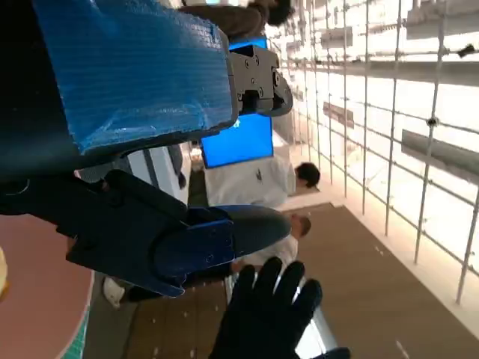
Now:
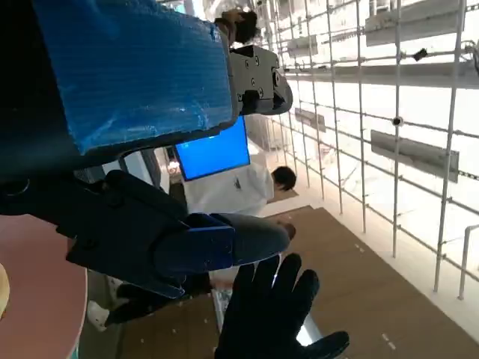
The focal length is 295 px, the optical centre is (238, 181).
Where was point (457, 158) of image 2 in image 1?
out of view
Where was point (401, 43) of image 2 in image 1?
[445, 37]
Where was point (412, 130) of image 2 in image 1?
[448, 132]
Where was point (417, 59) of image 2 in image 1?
[461, 56]
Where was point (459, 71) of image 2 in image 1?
out of view
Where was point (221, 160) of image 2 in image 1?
[243, 150]
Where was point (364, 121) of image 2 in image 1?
[396, 120]
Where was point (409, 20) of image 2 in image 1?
[456, 13]
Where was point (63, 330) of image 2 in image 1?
[63, 321]
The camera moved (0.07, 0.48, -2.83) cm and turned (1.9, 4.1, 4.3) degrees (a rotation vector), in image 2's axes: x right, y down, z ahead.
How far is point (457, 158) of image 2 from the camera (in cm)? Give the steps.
In image 1: out of view, so can't triangulate
Depth ≈ 242.4 cm
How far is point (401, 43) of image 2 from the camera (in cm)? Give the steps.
In image 1: (445, 37)
Lens distortion: small
With the camera's turn undone = (445, 37) rotated by (-1.9, -4.1, -4.3) degrees = (402, 42)
Shift in x = 402 − 401 = 1 px, too small to triangulate
Depth ≈ 265.3 cm
